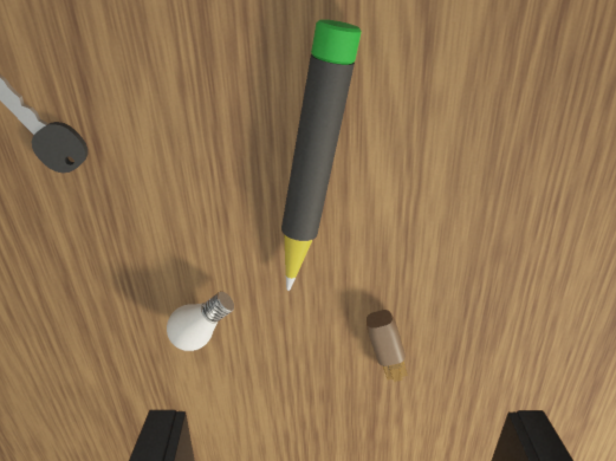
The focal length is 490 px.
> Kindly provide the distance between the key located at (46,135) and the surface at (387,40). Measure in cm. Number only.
14.5
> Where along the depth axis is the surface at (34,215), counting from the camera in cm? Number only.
22.6
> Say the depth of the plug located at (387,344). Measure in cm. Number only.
25.5
